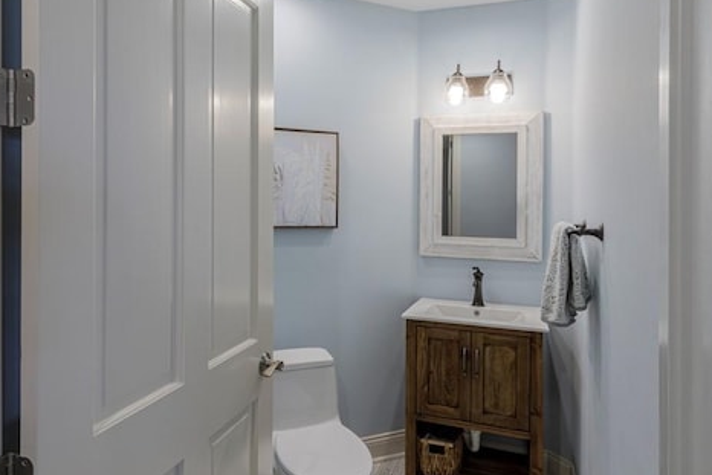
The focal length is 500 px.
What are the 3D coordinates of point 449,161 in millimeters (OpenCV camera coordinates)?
(522, -422, 2807)

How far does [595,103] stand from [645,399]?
109 cm

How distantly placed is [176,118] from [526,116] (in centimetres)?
212

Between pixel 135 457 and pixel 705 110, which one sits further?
pixel 135 457

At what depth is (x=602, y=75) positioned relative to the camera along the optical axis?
154 cm

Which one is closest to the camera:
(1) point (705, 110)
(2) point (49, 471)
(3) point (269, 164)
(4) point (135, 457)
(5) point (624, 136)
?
(1) point (705, 110)

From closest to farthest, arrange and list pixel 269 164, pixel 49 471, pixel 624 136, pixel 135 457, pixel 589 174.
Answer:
pixel 49 471, pixel 135 457, pixel 624 136, pixel 269 164, pixel 589 174

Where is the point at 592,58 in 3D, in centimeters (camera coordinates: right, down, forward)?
(82, -62, 179)

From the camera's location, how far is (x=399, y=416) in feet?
9.33

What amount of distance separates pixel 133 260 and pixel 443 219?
2.14m

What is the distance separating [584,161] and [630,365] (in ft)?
3.64

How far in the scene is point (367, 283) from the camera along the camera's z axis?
9.02 ft

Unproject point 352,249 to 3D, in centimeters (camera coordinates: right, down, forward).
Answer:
(-2, 7, 270)

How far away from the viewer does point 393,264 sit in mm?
2819

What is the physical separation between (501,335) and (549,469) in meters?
0.91

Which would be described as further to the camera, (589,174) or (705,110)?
(589,174)

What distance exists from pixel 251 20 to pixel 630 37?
3.06 feet

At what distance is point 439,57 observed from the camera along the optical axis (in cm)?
284

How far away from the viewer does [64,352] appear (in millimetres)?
727

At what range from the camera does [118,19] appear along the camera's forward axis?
845mm

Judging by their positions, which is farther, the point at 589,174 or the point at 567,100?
the point at 567,100

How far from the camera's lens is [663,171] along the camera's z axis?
507 millimetres

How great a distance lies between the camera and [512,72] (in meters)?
2.72
